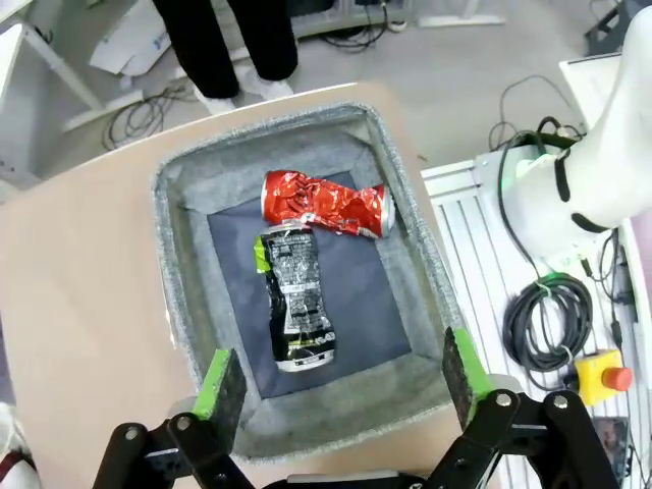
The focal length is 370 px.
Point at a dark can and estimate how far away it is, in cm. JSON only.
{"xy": [293, 297], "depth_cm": 33.2}
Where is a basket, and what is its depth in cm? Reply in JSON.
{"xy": [174, 246], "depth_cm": 31.9}
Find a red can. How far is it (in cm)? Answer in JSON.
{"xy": [326, 202], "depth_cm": 35.3}
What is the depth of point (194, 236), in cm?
37.3
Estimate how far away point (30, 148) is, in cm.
137.9
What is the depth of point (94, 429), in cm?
34.8
